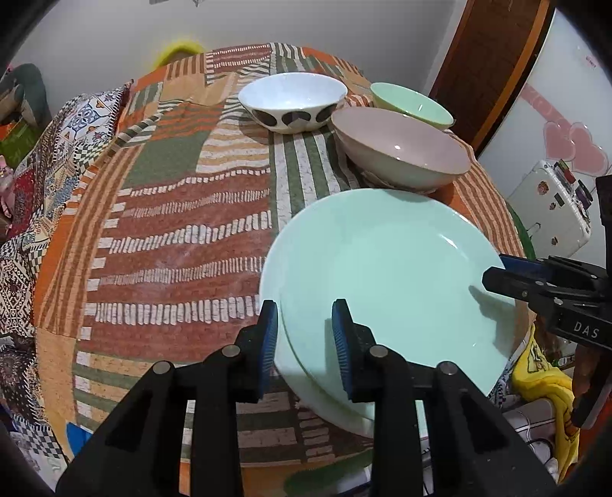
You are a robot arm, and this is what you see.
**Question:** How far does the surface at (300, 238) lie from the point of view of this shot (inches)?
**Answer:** It's roughly 6.3 inches from the lens.

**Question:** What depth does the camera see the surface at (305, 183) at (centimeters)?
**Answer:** Roughly 21.4 centimeters from the viewpoint.

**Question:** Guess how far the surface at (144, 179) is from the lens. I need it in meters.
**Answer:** About 0.226 meters.

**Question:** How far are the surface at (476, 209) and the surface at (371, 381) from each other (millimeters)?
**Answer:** Around 265 millimeters, point to point.

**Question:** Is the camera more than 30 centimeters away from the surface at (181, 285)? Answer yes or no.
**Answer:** No

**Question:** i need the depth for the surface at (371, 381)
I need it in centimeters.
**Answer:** The surface at (371, 381) sits about 6.3 centimeters away.

